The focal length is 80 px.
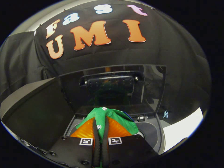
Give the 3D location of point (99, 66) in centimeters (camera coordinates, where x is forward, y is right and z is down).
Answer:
(73.9, -11.8, -20.6)

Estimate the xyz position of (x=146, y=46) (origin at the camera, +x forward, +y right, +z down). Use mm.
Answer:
(582, 334, -407)

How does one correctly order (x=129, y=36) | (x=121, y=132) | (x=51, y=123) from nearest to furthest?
(x=121, y=132) < (x=51, y=123) < (x=129, y=36)

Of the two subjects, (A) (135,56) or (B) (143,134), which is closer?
(B) (143,134)

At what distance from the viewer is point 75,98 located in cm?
30.3

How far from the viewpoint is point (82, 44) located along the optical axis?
0.64 metres

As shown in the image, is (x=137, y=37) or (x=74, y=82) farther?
(x=137, y=37)

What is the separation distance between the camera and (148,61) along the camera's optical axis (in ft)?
2.13

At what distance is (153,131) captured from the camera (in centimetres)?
22.9

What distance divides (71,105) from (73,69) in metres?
0.62

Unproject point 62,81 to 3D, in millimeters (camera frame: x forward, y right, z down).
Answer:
(262, -196, -15)

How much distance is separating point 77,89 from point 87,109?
0.13 metres

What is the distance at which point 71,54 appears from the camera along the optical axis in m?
0.70

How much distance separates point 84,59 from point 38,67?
0.81 metres

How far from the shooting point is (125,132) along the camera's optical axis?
0.08 metres

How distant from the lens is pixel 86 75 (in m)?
0.25

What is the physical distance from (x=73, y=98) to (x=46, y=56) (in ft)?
3.38

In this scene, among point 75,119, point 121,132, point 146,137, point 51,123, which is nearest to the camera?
point 121,132

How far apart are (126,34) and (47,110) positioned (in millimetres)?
826

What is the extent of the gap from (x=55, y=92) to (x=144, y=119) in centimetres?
44.0

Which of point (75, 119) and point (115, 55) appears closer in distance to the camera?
point (75, 119)

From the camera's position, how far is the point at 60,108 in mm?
289

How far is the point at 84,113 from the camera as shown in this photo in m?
0.35
